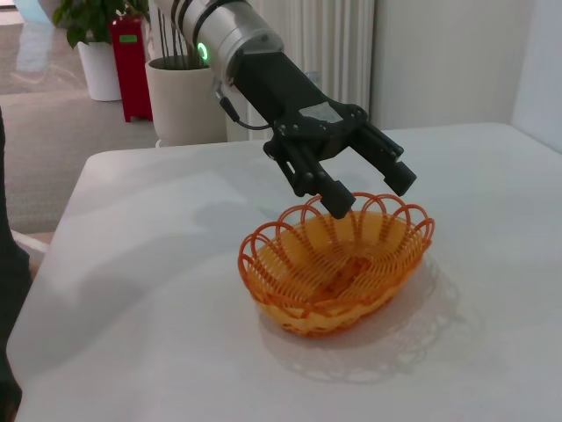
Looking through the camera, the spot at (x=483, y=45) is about 34.5 in away.
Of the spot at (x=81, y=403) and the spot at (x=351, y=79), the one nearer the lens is the spot at (x=81, y=403).
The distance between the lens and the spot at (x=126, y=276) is 17.8 in.
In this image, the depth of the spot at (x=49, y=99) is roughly 134.8 in.
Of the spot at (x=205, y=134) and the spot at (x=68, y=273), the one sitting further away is the spot at (x=205, y=134).
